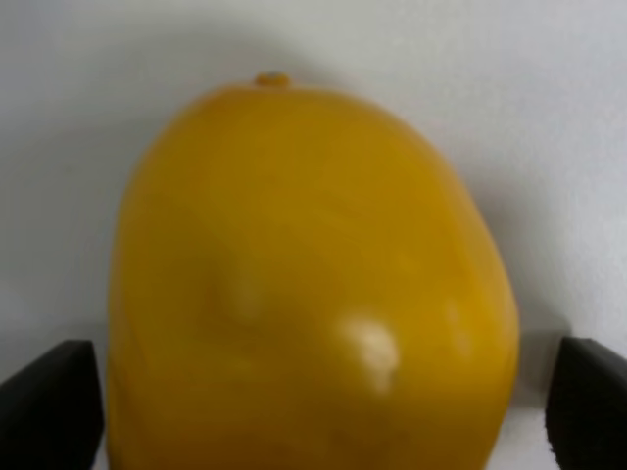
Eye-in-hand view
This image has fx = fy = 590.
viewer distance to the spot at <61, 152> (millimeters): 122
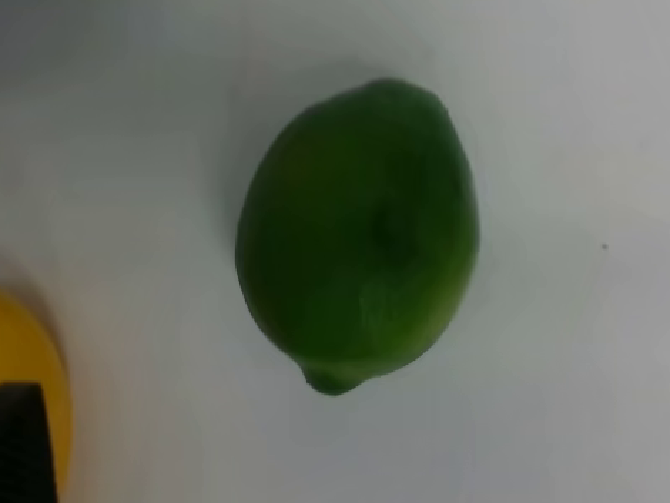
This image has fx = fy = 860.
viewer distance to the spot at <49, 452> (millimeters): 122
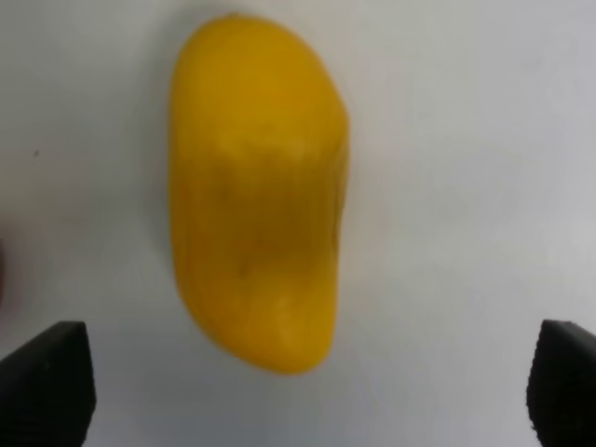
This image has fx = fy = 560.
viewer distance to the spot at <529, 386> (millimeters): 120
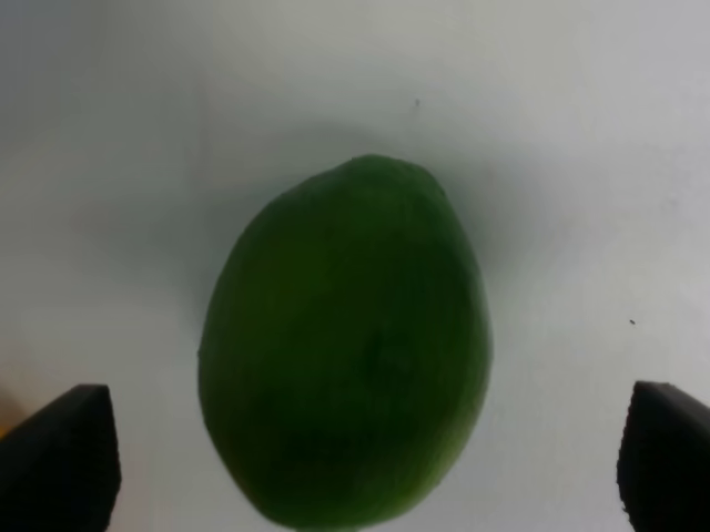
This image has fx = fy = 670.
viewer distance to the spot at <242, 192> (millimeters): 182
